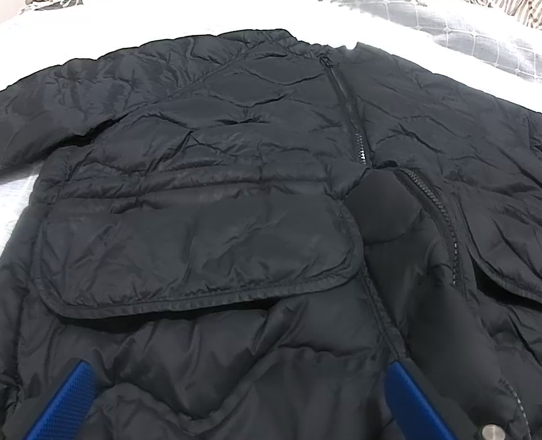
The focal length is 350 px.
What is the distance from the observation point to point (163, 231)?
21.1 centimetres

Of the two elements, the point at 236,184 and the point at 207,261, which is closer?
the point at 207,261

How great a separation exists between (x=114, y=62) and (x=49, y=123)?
143 mm

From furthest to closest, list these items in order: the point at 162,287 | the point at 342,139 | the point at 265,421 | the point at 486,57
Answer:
the point at 486,57 → the point at 342,139 → the point at 162,287 → the point at 265,421

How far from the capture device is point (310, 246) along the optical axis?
0.653ft

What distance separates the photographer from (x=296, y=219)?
0.707ft

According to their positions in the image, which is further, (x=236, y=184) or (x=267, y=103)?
(x=267, y=103)

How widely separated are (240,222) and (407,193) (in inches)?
4.25

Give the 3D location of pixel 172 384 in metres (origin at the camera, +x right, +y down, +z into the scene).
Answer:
(-0.049, 0.082, 0.155)

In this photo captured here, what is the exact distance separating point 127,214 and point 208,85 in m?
0.23

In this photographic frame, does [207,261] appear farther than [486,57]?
No

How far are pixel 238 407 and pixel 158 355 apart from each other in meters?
0.05

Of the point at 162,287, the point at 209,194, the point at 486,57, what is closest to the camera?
the point at 162,287

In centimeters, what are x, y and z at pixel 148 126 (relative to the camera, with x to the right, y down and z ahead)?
(-11.7, -9.4, 31.4)

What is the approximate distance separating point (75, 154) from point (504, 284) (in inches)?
14.63

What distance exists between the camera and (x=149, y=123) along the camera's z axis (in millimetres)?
319

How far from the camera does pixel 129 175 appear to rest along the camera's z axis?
0.27 m

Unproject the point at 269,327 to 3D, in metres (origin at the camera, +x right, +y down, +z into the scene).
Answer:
(0.000, 0.054, 0.169)

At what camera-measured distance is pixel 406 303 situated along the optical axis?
16.8cm

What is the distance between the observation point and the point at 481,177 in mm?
318

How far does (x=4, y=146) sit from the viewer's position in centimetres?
28.0

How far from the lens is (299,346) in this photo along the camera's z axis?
0.541 feet

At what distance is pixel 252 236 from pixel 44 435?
6.22 inches
